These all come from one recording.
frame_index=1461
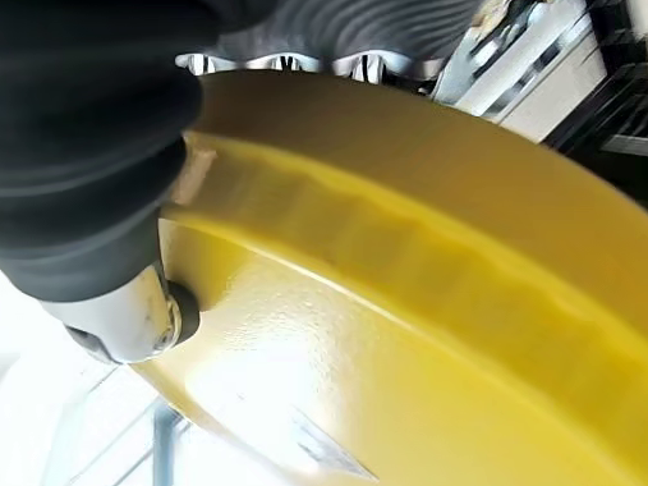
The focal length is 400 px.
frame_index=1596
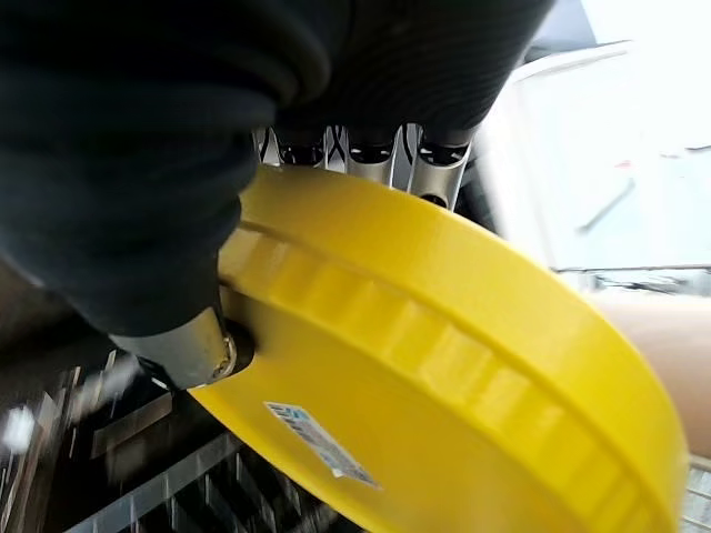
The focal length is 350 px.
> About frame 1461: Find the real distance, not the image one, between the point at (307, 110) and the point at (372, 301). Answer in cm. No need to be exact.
5 centimetres
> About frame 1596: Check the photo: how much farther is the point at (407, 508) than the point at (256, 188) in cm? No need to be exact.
10 centimetres
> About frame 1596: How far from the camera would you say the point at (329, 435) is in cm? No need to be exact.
15 centimetres
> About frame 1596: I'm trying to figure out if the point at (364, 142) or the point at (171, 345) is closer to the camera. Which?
the point at (171, 345)
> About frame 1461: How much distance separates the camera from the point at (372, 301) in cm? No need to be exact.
8 centimetres
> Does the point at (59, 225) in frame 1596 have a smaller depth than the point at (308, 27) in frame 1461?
yes
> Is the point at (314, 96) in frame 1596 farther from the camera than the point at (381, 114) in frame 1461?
no
